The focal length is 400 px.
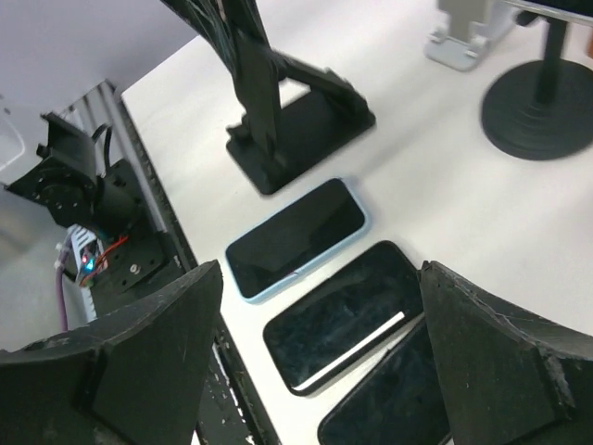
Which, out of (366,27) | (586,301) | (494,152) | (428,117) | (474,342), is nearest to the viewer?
(474,342)

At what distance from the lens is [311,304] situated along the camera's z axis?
369 mm

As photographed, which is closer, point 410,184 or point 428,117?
point 410,184

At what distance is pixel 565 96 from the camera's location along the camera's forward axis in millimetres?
350

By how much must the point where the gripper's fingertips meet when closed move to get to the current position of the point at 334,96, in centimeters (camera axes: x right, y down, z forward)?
(2.2, -11.9, 17.4)

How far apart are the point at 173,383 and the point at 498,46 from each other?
1.545 ft

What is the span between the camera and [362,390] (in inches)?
12.56

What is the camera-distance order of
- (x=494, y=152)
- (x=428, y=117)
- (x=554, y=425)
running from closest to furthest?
(x=554, y=425)
(x=494, y=152)
(x=428, y=117)

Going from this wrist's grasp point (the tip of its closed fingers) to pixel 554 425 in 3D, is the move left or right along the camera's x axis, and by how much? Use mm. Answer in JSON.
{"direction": "right", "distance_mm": 32}

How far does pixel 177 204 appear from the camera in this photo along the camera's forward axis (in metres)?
0.51

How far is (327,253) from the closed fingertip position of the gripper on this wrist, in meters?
0.24

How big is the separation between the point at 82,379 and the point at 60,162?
390 mm

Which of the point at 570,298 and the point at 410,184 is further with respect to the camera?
the point at 410,184

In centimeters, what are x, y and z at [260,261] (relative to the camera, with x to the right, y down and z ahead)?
(-3.5, 4.0, 40.9)

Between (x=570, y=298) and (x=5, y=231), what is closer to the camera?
(x=570, y=298)

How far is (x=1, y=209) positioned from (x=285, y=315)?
0.53 m

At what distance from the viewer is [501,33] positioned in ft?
1.40

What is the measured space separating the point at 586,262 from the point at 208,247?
1.193ft

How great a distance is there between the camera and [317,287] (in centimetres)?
37.4

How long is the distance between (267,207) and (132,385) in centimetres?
37.1

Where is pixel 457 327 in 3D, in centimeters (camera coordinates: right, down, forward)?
(4.4, 2.9, 10.6)

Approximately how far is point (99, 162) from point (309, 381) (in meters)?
0.43

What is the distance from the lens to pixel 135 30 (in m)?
0.67

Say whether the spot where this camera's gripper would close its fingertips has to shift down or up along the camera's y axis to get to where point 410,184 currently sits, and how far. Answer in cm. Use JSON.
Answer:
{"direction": "up", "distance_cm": 5.5}

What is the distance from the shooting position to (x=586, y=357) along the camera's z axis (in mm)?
57

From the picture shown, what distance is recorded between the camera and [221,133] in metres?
0.53

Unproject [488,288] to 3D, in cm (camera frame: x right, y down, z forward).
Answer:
(16.1, 5.5, 32.3)
